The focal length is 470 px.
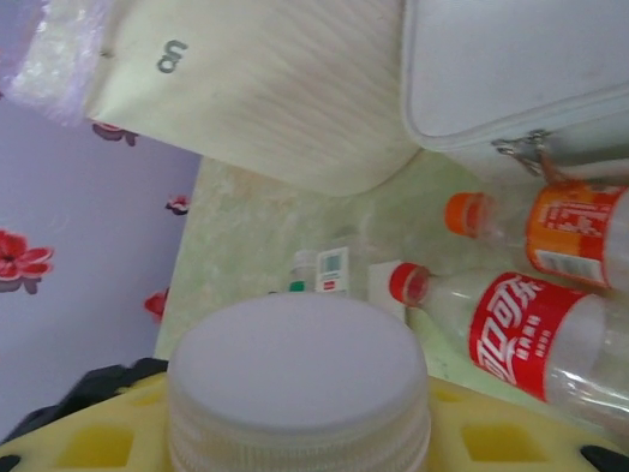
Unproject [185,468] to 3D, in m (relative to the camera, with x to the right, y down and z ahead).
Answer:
(-0.017, 0.030, 0.060)

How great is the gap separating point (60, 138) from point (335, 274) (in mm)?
551

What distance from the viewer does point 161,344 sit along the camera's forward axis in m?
0.700

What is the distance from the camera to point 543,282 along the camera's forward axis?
0.267 metres

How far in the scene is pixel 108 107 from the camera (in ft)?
0.984

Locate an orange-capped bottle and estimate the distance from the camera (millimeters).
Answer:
[576,228], 247 millimeters

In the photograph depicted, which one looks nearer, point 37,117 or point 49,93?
point 49,93

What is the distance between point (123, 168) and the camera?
0.751 m

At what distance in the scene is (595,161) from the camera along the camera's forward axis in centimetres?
25.7

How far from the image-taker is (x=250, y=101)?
314mm

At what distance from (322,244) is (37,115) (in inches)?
19.56

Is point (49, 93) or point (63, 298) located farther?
point (63, 298)

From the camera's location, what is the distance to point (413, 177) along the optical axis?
1.358ft

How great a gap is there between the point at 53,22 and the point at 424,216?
29.6cm

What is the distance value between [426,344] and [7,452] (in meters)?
0.333

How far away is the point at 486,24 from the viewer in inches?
11.05

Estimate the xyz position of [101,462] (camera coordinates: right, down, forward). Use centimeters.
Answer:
(-3.1, 3.3, 6.6)

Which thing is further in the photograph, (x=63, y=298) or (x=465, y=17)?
(x=63, y=298)

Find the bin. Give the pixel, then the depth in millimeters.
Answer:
[252, 47], 283 millimeters
